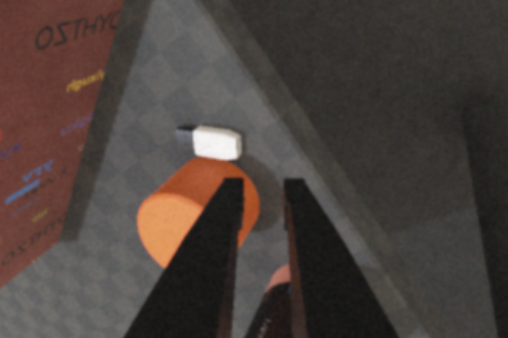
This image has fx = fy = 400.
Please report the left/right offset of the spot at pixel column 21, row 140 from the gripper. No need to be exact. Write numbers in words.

twelve centimetres left

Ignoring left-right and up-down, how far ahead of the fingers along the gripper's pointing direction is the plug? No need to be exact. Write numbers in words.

six centimetres

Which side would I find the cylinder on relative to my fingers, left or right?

left

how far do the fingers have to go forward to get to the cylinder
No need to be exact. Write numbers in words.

three centimetres

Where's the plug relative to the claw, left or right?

left

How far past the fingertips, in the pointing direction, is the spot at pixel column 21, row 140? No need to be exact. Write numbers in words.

five centimetres

